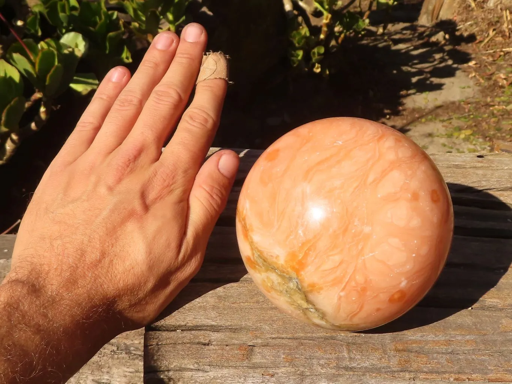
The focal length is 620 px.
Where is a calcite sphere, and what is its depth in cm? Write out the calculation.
Location: (345, 224)
Edges: (237, 208), (451, 239)
Apparent size = sqrt((451 - 237)^2 + (239 - 208)^2) = 216 px
Actual size ≈ 13.8 cm
Distance = focal length * actual size / apparent size = 620 * 13.8 / 216 = 39.6 cm
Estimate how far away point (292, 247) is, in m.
0.395
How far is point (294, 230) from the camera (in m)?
0.394
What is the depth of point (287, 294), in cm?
41.1
